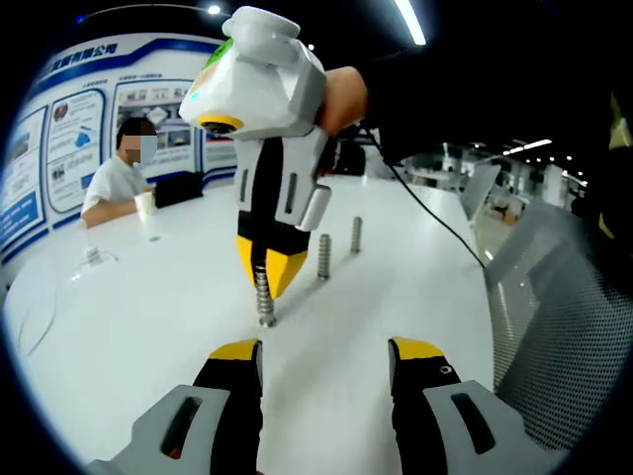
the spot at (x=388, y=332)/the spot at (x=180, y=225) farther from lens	The spot at (x=180, y=225).
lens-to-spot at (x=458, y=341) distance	16.2 cm.
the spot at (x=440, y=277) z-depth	27.6 cm.
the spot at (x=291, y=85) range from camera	8.4 cm.
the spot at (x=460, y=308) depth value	20.8 cm.
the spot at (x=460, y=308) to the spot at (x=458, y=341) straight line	6.0 cm.
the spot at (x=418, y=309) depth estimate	21.3 cm.
